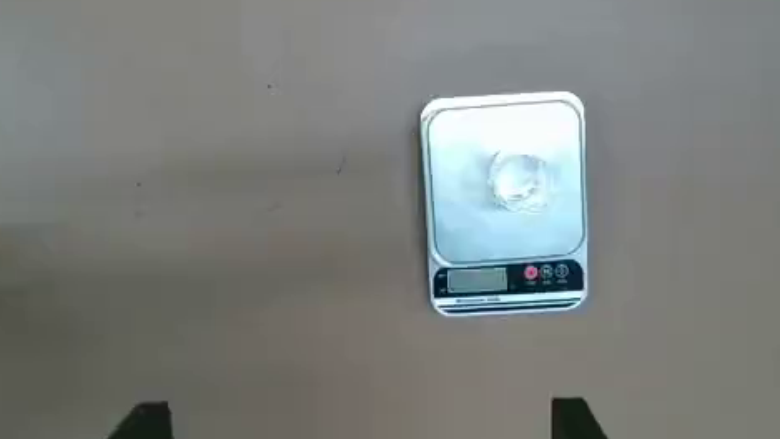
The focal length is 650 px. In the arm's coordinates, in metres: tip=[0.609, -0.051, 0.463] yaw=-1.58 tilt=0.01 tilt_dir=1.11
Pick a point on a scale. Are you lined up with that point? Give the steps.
Scale: pixel (503, 153)
Spot straight below the gripper: (398, 181)
Gap right in the image ≈ 0.093 m
Gap up in the image ≈ 0.028 m
Image right, in the arm's axes = (cos(yaw), sin(yaw)) = (cos(-1.58), sin(-1.58)) = (-0.009, -1.000)
Image up, in the arm's axes = (-sin(yaw), cos(yaw)) = (1.000, -0.009)
Move = gap right × image right + gap up × image up = 0.093 × (-0.009, -1.000) + 0.028 × (1.000, -0.009) = (0.027, -0.093) m
Target = tip + move = (0.609, -0.051) + (0.027, -0.093) = (0.636, -0.144) m
Length of the move = √(0.027² + (-0.093)²) = 0.097 m
Lined up (within 0.02 m)? 0.097 ≥ 0.02, so no
